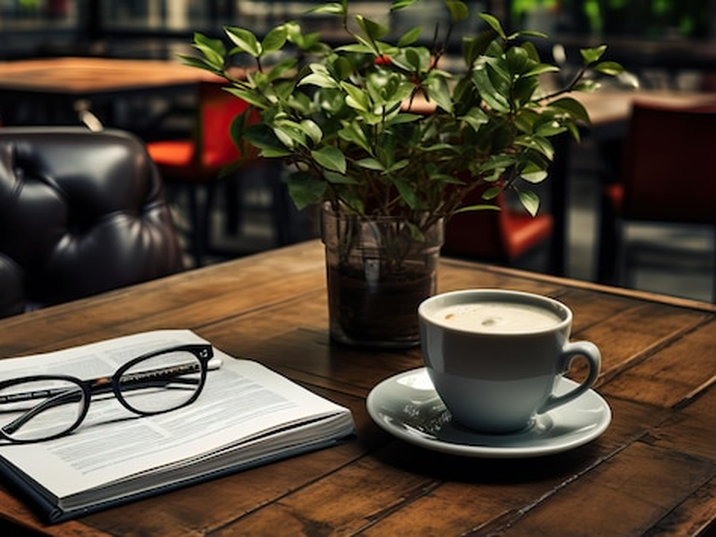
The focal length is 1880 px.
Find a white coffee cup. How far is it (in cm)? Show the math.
Location: (500, 356)
Opposite edges: (421, 338), (597, 377)
Size in pixels = sqrt((597 - 421)^2 + (377 - 338)^2) = 180 px
Physical size: about 10.4 cm
Depth = focal length * physical size / size in pixels = 1880 * 10.4 / 180 = 108.6 cm
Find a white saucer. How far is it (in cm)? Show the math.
Location: (442, 434)
Opposite edges: (367, 407), (603, 431)
Size in pixels = sqrt((603 - 367)^2 + (431 - 407)^2) = 237 px
Physical size: about 14.1 cm
Depth = focal length * physical size / size in pixels = 1880 * 14.1 / 237 = 111.8 cm
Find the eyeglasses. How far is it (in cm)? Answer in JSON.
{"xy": [74, 394], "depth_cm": 114.4}
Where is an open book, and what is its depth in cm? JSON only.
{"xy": [130, 439], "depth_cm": 108.4}
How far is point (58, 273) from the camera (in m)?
1.635
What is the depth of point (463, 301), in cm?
114.1
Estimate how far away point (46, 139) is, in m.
1.666
